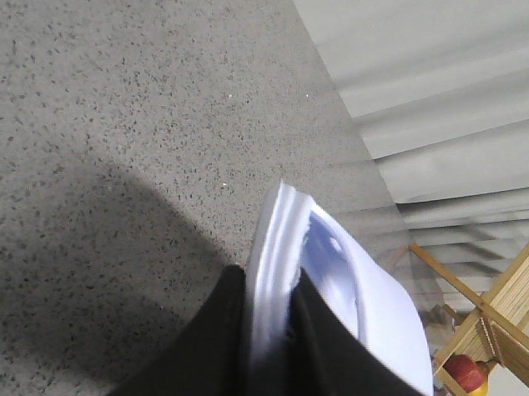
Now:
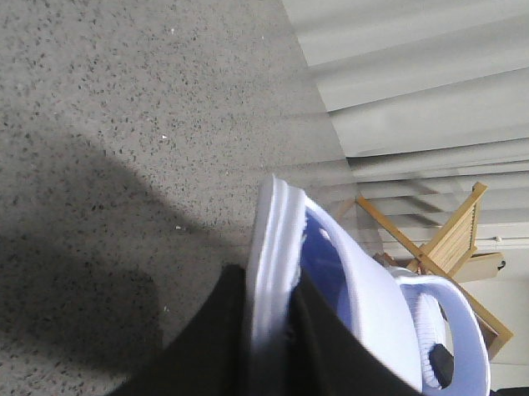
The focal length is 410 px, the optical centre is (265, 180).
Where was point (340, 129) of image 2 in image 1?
[387, 176]
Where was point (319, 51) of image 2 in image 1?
[360, 104]
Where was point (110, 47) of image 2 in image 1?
[183, 112]
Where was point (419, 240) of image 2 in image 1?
[481, 290]
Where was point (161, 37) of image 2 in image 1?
[221, 102]
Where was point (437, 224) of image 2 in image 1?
[498, 272]
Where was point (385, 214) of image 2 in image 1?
[442, 262]
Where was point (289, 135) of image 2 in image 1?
[336, 182]
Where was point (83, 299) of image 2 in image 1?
[161, 320]
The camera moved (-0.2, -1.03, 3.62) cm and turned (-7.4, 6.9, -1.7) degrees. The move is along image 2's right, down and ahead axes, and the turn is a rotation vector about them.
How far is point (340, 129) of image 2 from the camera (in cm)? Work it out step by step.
Same point in image 1: (387, 176)
Lens distortion: small
Without the rotation = (387, 176) rotated by (7.4, -6.9, 1.7) degrees = (336, 126)
Disparity in x = 336 − 340 = -4 px, too small to triangulate
Estimated depth ≈ 80.9 cm
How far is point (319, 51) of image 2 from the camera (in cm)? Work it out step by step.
Same point in image 1: (360, 104)
Lens distortion: small
Without the rotation = (360, 104) rotated by (7.4, -6.9, 1.7) degrees = (314, 52)
Disparity in x = 314 − 319 = -5 px, too small to triangulate
Estimated depth ≈ 61.5 cm
